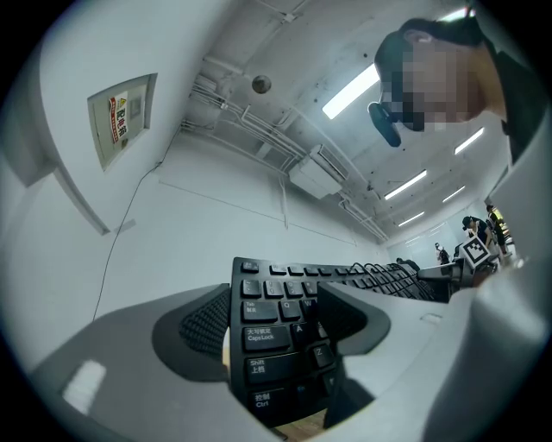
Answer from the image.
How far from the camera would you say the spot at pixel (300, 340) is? approx. 6.3 cm
